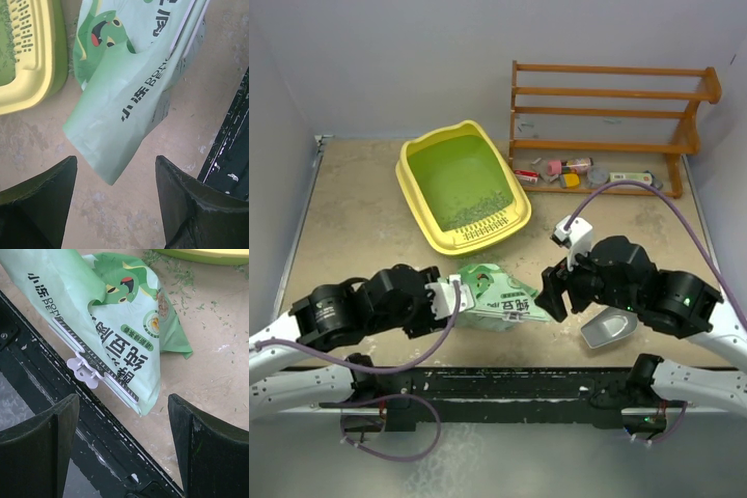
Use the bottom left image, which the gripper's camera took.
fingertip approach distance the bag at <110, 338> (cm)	14.3
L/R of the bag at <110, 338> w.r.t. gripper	left
